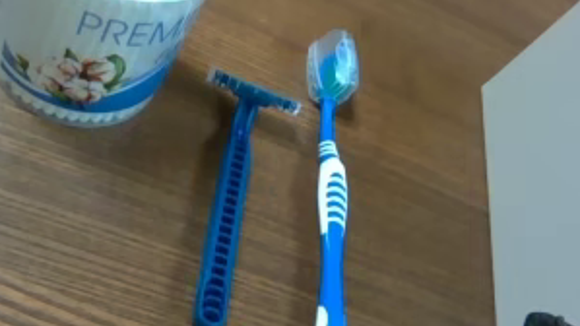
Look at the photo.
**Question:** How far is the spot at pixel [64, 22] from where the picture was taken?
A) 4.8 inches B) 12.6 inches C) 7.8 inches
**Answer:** C

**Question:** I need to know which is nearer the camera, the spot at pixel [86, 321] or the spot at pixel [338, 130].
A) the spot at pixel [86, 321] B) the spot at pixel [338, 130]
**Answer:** A

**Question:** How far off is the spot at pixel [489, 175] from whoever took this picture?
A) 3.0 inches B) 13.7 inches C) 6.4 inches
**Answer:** B

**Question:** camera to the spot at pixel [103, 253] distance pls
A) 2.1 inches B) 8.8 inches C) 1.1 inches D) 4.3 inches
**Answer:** B

